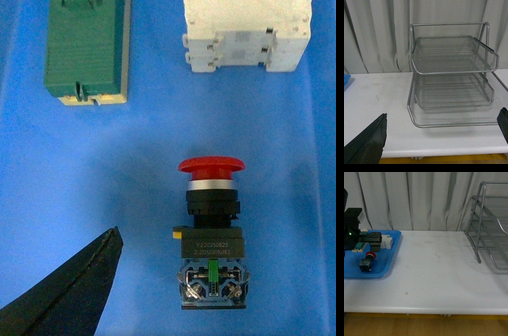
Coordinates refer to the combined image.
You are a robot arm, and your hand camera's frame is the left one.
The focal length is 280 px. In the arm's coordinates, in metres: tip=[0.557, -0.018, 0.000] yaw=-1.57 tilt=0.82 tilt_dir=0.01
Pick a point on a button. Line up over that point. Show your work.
Button: pixel (211, 241)
Where the gripper would land: (221, 238)
Error right in the image ≈ -0.006 m
Error up in the image ≈ -0.002 m
Image right, in the arm's axes = (cos(yaw), sin(yaw)) = (cos(-1.57), sin(-1.57)) = (0.001, -1.000)
Image up, in the arm's axes = (-sin(yaw), cos(yaw)) = (1.000, 0.001)
Move = error right × image right + error up × image up = -0.006 × (0.001, -1.000) + (-0.002) × (1.000, 0.001) = (-0.002, 0.006) m
New position = tip + move = (0.557, -0.018) + (-0.002, 0.006) = (0.555, -0.012) m
Length of the move = √((-0.002)² + 0.006²) = 0.006 m
Lined up already (within 0.02 m)? 0.006 < 0.02, so yes
